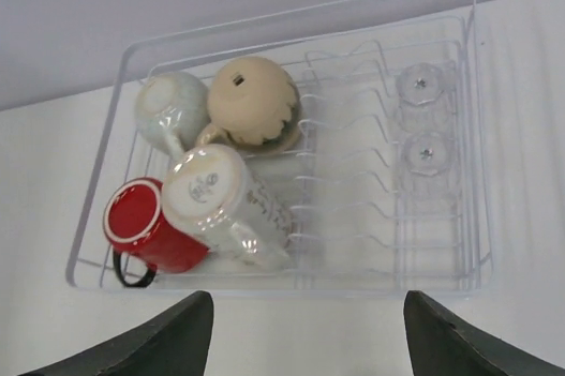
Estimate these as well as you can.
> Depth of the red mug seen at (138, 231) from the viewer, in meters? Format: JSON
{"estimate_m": 0.417}
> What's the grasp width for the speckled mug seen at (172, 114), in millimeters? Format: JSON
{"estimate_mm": 83}
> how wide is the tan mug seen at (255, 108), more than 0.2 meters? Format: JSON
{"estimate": false}
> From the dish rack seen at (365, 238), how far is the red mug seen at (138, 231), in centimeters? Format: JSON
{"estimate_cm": 23.4}
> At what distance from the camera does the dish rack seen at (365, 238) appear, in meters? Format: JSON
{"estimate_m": 0.461}
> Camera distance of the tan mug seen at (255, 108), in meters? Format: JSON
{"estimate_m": 0.428}
